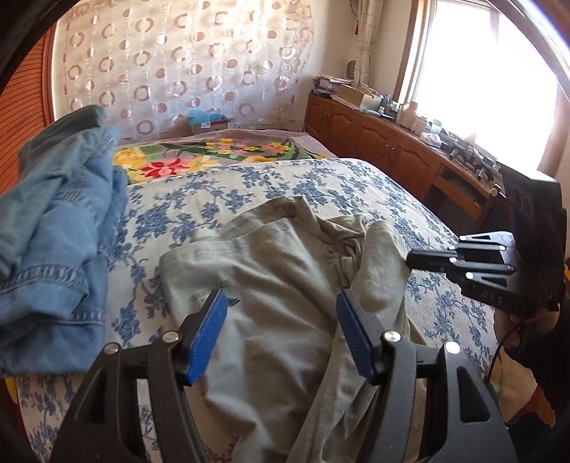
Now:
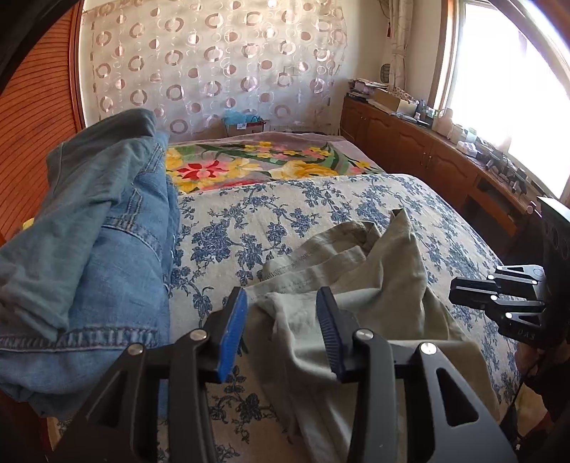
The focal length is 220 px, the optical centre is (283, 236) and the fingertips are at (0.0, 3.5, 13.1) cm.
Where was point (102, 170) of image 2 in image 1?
[59, 155]
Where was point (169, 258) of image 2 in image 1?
[111, 232]
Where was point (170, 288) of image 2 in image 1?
[113, 261]
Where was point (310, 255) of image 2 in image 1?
[238, 228]
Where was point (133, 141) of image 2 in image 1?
[85, 132]
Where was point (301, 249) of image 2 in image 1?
[230, 224]
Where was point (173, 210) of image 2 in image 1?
[119, 194]
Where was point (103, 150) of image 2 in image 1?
[62, 141]
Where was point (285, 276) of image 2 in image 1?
[209, 243]
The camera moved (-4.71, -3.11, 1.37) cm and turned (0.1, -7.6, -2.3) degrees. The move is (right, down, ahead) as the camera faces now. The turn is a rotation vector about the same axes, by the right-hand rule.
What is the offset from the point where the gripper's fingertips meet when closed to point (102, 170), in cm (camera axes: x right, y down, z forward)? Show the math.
In image 1: (59, 155)
Lens distortion: too large to triangulate
Estimated depth ≈ 11.3 cm
Right of the camera ≈ -13.2 cm
Down from the camera ≈ -4.8 cm
From the fingertips = (right, down, depth) - fingertips = (-13.2, -4.8, 11.3) - (0.0, 3.5, 13.1) = (-13.2, -8.3, -1.8) cm
If I closed now, would that point be between the fingertips? no
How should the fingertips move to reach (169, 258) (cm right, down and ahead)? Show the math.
In image 1: (111, 232)
Lens distortion: too large to triangulate
Estimated depth ≈ 18.8 cm
Right of the camera ≈ -10.8 cm
Down from the camera ≈ 2.1 cm
From the fingertips = (right, down, depth) - fingertips = (-10.8, 2.1, 18.8) - (0.0, 3.5, 13.1) = (-10.8, -1.4, 5.7) cm
If I closed now, would that point be between the fingertips? no
